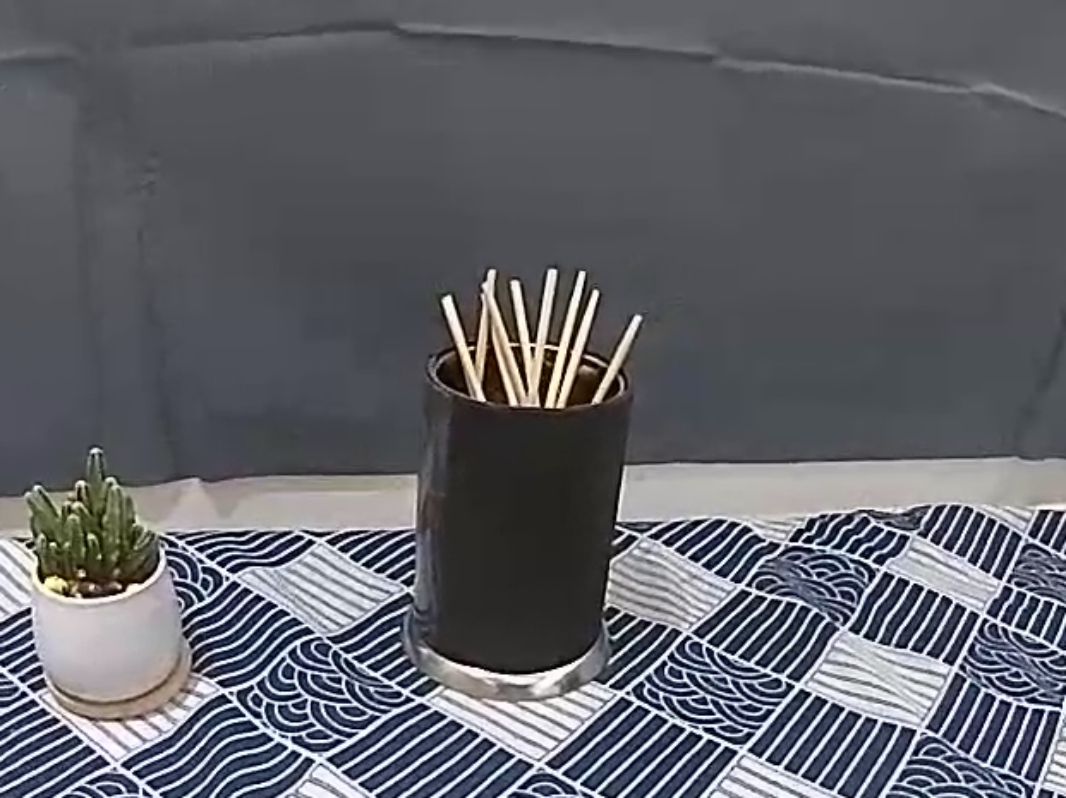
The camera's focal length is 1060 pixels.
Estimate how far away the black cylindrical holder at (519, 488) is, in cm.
54.1
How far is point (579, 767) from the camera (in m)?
0.52
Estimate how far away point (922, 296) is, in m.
0.76
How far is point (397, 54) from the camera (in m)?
0.61
